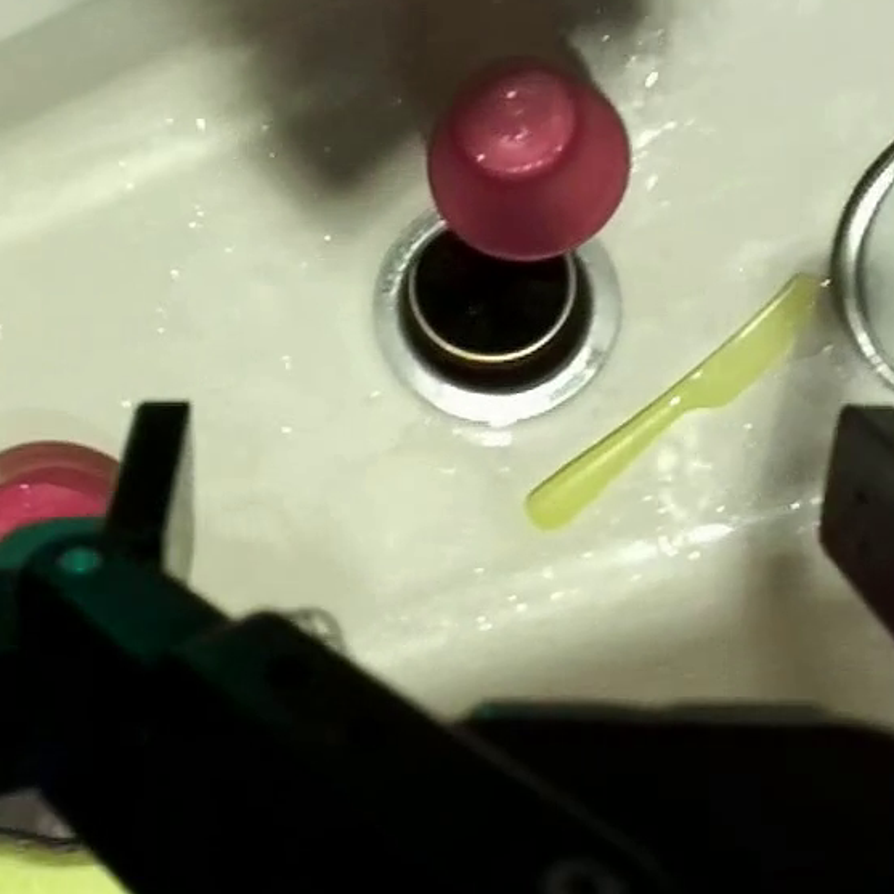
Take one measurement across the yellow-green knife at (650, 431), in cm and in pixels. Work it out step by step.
Physical span ≈ 16.9 cm
Edges: (536, 525), (822, 290)
Span in pixels = √((822 - 536)² + (525 - 290)²) = 370 px
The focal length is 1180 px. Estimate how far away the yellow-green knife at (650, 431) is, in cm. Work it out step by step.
Distance from the camera = focal length · physical span / span in pixels = 1180 · 16.9 / 370 = 53.9 cm
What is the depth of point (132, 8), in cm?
52.5
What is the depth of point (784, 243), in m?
0.52
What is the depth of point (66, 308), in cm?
57.6
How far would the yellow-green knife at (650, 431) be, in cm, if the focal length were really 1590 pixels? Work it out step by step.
Distance from the camera = focal length · physical span / span in pixels = 1590 · 16.9 / 370 = 72.6 cm
